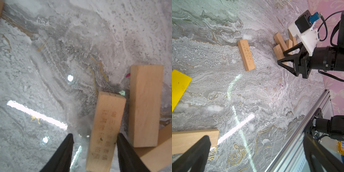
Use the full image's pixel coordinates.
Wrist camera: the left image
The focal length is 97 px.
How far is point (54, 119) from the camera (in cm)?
10.4
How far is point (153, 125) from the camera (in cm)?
9.3
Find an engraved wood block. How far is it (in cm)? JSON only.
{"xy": [105, 131], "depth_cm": 9.0}
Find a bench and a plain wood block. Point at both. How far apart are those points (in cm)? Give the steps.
Bench: pixel (30, 59), depth ≈ 9.5 cm
Plain wood block: pixel (145, 104), depth ≈ 9.0 cm
Offset across the image ≈ 11.7 cm
Depth offset = 9.5 − 9.0 = 0.5 cm
Straight-line distance = √(offset across the image² + depth offset²) = √(11.7² + 0.5²) = 11.7 cm
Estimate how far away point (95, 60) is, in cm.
9.7
